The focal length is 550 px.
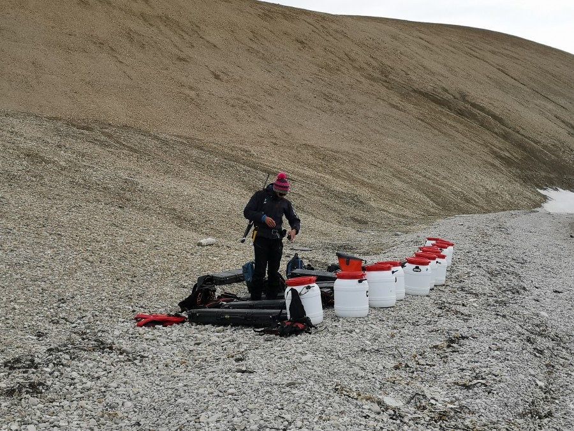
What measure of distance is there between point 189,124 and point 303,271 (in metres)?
17.7

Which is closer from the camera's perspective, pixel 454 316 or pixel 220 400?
pixel 220 400

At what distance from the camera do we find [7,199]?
38.9ft

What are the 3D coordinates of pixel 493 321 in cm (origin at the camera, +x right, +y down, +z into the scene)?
(274, 141, 736)

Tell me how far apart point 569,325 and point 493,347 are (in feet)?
7.24

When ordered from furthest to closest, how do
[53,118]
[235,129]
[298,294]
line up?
1. [235,129]
2. [53,118]
3. [298,294]

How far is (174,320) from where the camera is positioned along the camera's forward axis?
715 cm

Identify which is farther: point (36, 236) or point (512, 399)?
point (36, 236)

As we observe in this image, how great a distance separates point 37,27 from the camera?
29.9 m

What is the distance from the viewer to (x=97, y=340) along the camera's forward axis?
645cm

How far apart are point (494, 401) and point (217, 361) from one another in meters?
2.80

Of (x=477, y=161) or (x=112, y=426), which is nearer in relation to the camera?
(x=112, y=426)

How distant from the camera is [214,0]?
41062 mm

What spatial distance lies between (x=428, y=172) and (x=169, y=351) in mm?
24066

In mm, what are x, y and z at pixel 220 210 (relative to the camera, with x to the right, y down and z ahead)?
(-1845, -143, 15469)

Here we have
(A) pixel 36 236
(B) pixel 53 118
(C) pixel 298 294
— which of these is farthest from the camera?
(B) pixel 53 118

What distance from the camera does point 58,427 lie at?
465 centimetres

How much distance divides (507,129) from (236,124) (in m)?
23.4

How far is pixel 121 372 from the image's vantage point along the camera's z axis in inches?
224

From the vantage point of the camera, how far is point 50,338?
21.0ft

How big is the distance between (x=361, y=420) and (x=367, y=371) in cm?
93

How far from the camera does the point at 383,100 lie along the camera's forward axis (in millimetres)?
37000

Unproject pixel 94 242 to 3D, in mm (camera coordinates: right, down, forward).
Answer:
(-3598, 511, 10320)
